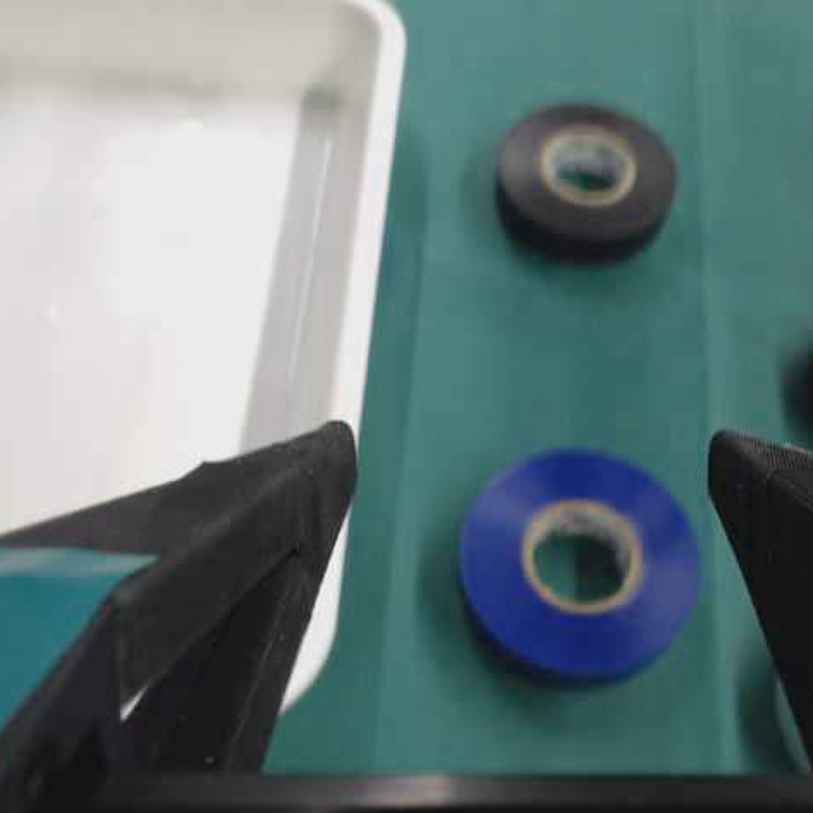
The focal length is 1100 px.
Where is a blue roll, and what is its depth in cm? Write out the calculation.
Location: (573, 494)
Edge pixels: (461, 565), (698, 565)
Span in the image = 698 - 461 = 237 px
Physical span ~ 7.4 cm
Depth = focal length * physical span / span in the image = 1100 * 7.4 / 237 = 34.3 cm
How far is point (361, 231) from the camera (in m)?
0.358
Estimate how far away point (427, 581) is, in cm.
34.3
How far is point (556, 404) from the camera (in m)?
0.383
